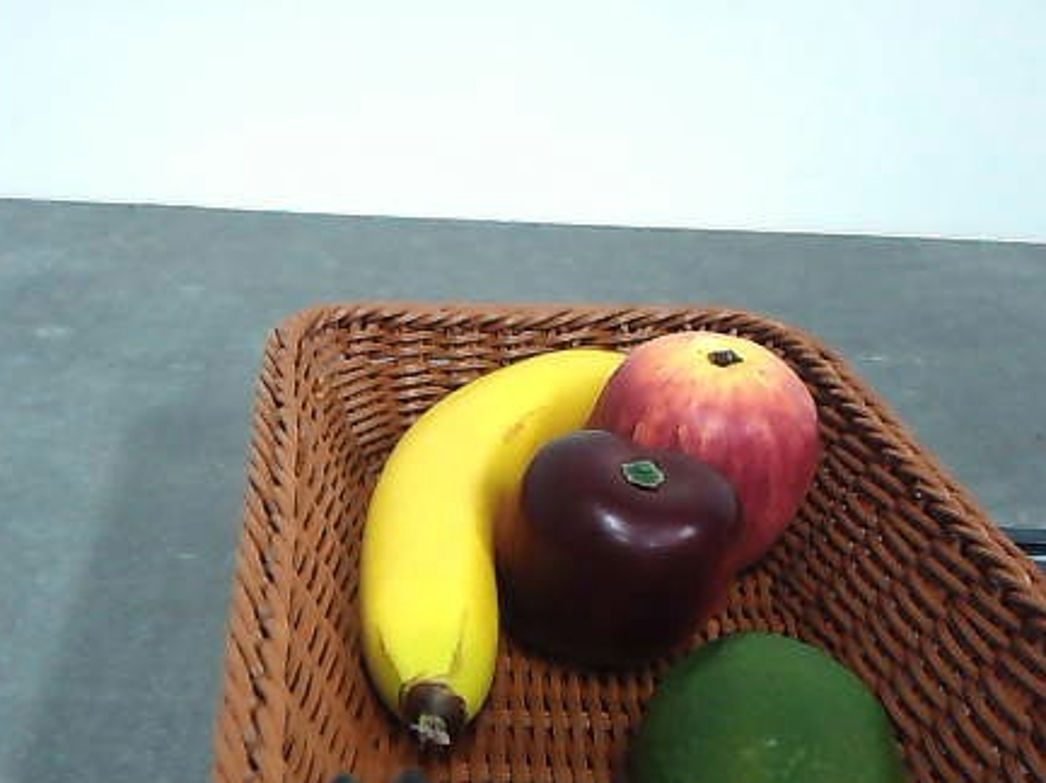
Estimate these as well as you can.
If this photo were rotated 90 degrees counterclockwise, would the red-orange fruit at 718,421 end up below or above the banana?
Above.
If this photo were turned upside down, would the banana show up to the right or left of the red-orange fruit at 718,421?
Right.
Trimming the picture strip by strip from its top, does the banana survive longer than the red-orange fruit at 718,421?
Yes.
